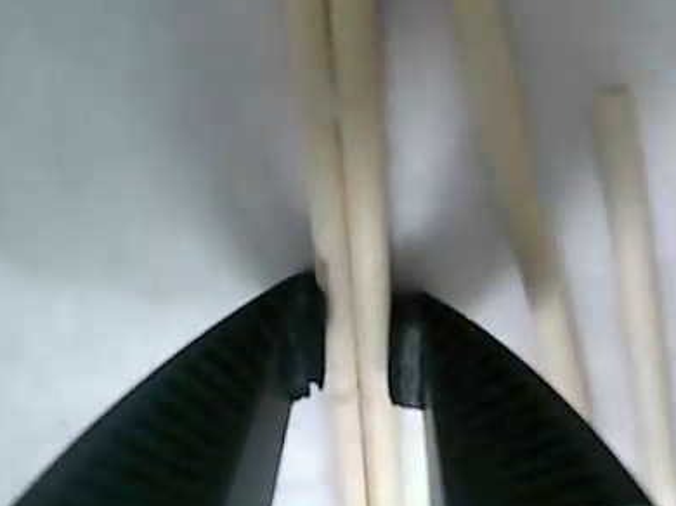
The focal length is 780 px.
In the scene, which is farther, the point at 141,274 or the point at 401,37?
the point at 141,274

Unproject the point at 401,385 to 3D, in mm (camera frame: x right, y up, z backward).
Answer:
(10, -21, -127)

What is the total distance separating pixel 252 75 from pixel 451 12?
0.03 metres

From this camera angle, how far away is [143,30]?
11.3 cm

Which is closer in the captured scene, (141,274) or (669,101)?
(669,101)

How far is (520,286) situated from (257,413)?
55 millimetres

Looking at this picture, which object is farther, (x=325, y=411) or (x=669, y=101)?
(x=325, y=411)

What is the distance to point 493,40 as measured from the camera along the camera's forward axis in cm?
11.1

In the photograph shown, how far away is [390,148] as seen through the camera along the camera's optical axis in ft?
0.40

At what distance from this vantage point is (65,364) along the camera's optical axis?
14.9 centimetres

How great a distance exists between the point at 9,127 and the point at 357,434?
0.08m

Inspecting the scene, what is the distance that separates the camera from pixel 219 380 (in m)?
0.11

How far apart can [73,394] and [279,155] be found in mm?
65

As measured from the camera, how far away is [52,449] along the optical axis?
162mm

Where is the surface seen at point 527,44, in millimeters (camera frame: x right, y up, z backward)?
(28, 30, -112)

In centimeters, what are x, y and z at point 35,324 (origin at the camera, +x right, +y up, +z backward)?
(-5.4, -1.3, -14.4)

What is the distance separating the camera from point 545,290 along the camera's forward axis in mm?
134

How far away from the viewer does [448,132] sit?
12.1 cm

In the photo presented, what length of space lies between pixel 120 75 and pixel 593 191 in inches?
3.00

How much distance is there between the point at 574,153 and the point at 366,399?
0.06m

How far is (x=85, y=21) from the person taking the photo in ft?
0.37
